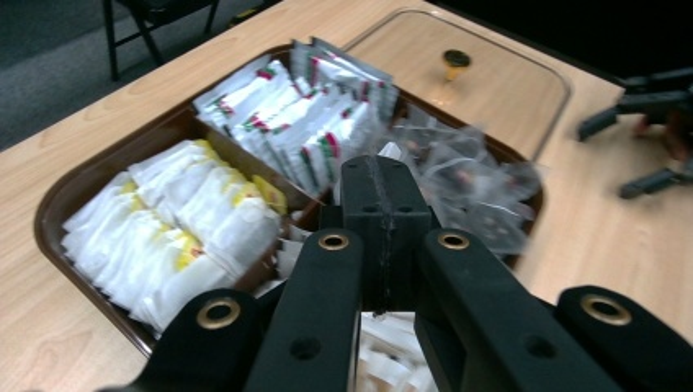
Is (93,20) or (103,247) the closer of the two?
(103,247)

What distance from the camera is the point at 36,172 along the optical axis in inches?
11.41

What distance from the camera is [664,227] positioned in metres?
0.32

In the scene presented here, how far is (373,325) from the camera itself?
7.71 inches

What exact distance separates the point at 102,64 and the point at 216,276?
62.49 inches

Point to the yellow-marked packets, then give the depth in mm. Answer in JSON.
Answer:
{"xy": [183, 237], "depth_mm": 238}

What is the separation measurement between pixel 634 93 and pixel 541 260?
0.678 ft

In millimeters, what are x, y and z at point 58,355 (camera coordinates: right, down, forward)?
(-177, 99, 217)

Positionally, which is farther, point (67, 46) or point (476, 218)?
point (67, 46)

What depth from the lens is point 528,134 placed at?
0.37m

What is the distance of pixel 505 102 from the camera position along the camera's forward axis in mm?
402

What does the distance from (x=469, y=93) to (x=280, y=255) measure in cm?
29.9

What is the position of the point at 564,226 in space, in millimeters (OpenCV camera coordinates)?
(194, 27, 310)

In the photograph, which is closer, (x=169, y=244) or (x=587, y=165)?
(x=169, y=244)

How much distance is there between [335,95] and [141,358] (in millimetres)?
228

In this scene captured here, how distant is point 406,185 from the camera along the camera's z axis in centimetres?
10.4

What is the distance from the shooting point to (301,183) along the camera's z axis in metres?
0.26

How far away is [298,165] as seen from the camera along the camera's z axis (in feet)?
0.85
